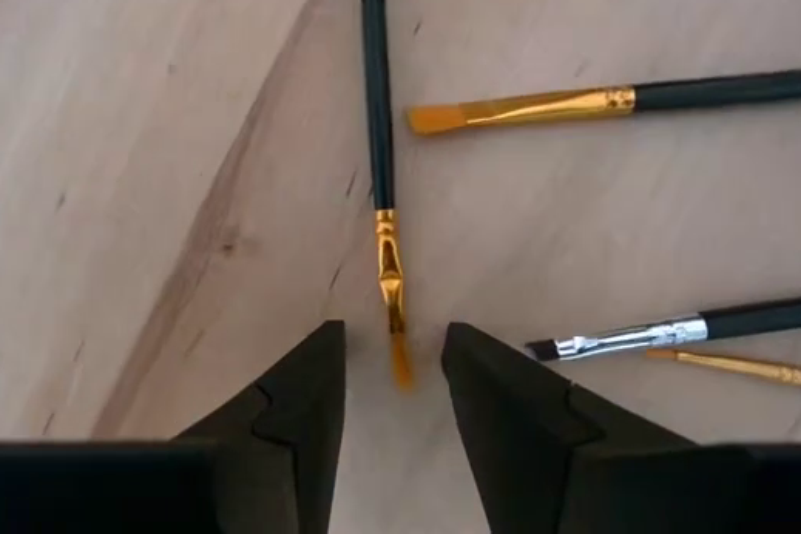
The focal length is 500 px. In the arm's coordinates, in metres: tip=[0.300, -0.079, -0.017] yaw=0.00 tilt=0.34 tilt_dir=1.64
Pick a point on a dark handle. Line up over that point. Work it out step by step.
Dark handle: at (770, 87)
Going straight down, the gripper lands at: (400, 347)
Error right in the image ≈ 0.071 m
Error up in the image ≈ 0.052 m
Image right, in the arm's axes = (cos(yaw), sin(yaw)) = (cos(0.00), sin(0.00)) = (1.000, 0.000)
Image up, in the arm's axes = (-sin(yaw), cos(yaw)) = (0.000, 1.000)
Move = error right * image right + error up * image up = 0.071 * (1.000, 0.000) + 0.052 * (0.000, 1.000) = (0.071, 0.052) m
Target = tip + move = (0.300, -0.079) + (0.071, 0.052) = (0.371, -0.027) m
Distance to move = sqrt(0.071^2 + 0.052^2) = 0.088 m
Lined up to begin with (within 0.02 m)? 0.088 >= 0.02, so no
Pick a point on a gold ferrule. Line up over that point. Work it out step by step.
Gold ferrule: at (594, 102)
Going straight down, the gripper lands at: (400, 347)
Error right in the image ≈ 0.037 m
Error up in the image ≈ 0.050 m
Image right, in the arm's axes = (cos(yaw), sin(yaw)) = (cos(0.00), sin(0.00)) = (1.000, 0.000)
Image up, in the arm's axes = (-sin(yaw), cos(yaw)) = (0.000, 1.000)
Move = error right * image right + error up * image up = 0.037 * (1.000, 0.000) + 0.050 * (0.000, 1.000) = (0.037, 0.050) m
Target = tip + move = (0.300, -0.079) + (0.037, 0.050) = (0.337, -0.029) m
Distance to move = sqrt(0.037^2 + 0.050^2) = 0.062 m
Lined up to begin with (within 0.02 m)? 0.062 >= 0.02, so no
